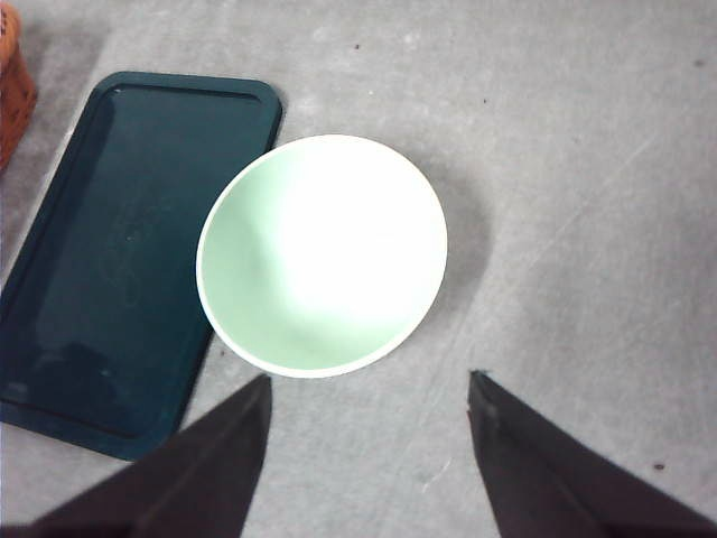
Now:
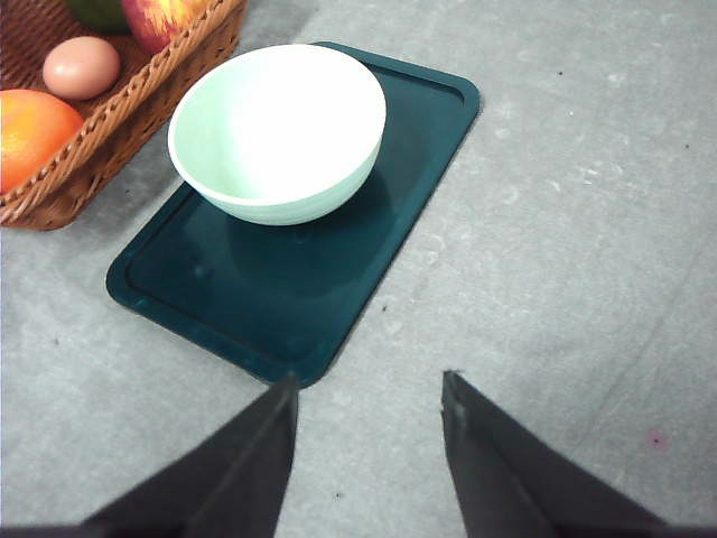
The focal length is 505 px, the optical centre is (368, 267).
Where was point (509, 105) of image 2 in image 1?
[311, 99]
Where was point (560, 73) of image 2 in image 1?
[357, 46]
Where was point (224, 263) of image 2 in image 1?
[66, 348]
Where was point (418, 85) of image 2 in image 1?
[219, 99]
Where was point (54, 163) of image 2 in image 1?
out of view
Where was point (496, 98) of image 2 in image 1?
[298, 92]
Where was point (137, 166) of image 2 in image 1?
out of view
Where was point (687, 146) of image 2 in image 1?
[485, 101]
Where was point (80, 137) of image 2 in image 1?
out of view
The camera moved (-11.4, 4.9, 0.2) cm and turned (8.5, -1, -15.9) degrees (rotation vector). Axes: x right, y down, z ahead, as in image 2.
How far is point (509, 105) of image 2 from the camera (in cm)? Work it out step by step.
In image 1: (311, 99)
Lens distortion: small
Corrected for the turn = (311, 99) rotated by (-8.5, 1, 15.9) degrees = (358, 171)
Parallax in x = 358 − 509 = -151 px
Pixels from centre = 358 − 368 = -10 px
Depth = (focal length × move right − pixels from centre × move ahead) / parallax = (505 × (-11.4) − (-10) × 0.2) / (-151) = (-5757 − (-2)) / (-151) = -5755 / (-151) = 38.1 cm
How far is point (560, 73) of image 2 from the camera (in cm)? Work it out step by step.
In image 1: (357, 46)
Lens distortion: small
Corrected for the turn = (357, 46) rotated by (-8.5, 1, 15.9) degrees = (414, 136)
Parallax in x = 414 − 560 = -146 px
Pixels from centre = 414 − 368 = 46 px
Depth = (focal length × move right − pixels from centre × move ahead) / parallax = (505 × (-11.4) − 46 × 0.2) / (-146) = (-5757 − 9.2) / (-146) = -5766.2 / (-146) = 39.5 cm
